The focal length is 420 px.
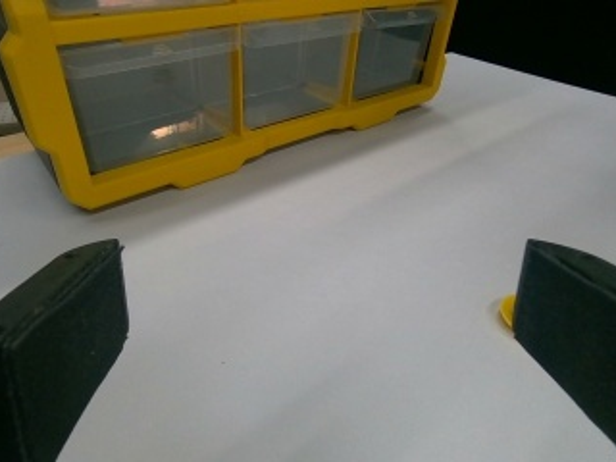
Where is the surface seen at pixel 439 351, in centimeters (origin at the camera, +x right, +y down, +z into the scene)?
(6.4, 5.9, 21.0)

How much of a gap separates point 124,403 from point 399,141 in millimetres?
320

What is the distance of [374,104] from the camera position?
408 millimetres

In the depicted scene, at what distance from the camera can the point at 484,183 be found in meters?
0.347

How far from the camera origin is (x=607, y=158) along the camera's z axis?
40.1cm

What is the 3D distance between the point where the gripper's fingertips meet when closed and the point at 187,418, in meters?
0.102

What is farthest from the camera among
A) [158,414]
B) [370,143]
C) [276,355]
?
[370,143]

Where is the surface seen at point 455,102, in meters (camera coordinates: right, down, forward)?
(0.166, -0.146, 0.489)

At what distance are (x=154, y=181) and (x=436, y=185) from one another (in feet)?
0.702

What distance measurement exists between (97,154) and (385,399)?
0.733ft

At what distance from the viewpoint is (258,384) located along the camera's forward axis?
0.185m

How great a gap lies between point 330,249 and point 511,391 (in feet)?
0.395

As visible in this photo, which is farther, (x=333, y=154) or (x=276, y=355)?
(x=333, y=154)

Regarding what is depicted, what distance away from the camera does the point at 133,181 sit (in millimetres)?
273

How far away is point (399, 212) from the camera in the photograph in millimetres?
303

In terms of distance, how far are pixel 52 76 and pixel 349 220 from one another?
197mm

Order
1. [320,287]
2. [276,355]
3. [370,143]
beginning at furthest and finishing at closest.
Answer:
[370,143], [320,287], [276,355]

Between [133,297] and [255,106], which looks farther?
[255,106]

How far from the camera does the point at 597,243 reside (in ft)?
0.967

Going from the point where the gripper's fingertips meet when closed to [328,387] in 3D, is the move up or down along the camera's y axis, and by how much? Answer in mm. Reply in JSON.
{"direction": "down", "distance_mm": 63}

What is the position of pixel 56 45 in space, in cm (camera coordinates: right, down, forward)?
(-13.1, -9.7, 20.7)

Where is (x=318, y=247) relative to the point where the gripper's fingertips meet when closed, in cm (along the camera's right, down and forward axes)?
(0.6, 0.3, 15.1)

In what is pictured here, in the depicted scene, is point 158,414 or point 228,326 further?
point 228,326

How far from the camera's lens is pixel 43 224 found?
258 mm

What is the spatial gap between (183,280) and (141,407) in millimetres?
76

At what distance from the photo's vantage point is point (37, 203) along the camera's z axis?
27.4 cm

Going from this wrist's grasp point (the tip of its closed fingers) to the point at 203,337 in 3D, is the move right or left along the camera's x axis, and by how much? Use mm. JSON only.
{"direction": "left", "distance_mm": 52}
